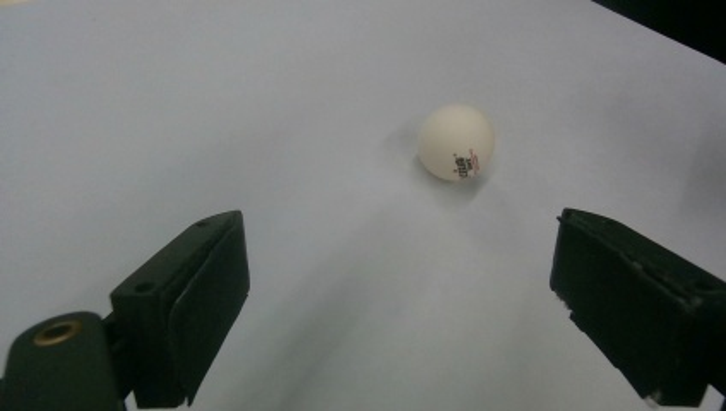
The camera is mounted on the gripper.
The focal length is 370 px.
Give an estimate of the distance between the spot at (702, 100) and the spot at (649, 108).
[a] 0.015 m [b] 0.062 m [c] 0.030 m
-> b
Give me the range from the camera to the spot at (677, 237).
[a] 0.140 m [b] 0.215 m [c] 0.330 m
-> b
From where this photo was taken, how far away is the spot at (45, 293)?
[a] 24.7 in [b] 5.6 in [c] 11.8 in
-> b
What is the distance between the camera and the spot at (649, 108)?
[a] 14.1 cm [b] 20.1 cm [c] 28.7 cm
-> c
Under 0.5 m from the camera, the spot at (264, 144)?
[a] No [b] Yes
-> b
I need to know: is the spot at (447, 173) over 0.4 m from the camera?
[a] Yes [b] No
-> b
